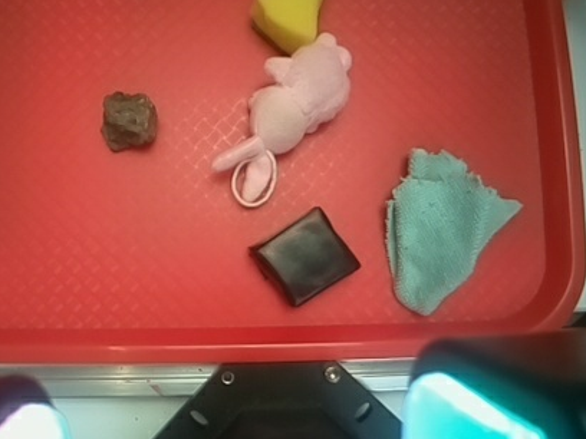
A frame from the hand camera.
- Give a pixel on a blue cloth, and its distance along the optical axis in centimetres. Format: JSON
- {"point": [441, 230], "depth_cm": 27.4}
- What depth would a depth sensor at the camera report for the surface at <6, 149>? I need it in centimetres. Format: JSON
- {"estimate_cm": 27.2}
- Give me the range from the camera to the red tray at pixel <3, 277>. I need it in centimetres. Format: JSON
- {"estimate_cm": 26.4}
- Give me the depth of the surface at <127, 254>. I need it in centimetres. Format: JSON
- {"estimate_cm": 27.4}
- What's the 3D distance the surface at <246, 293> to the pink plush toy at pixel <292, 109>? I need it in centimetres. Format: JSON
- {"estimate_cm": 10.9}
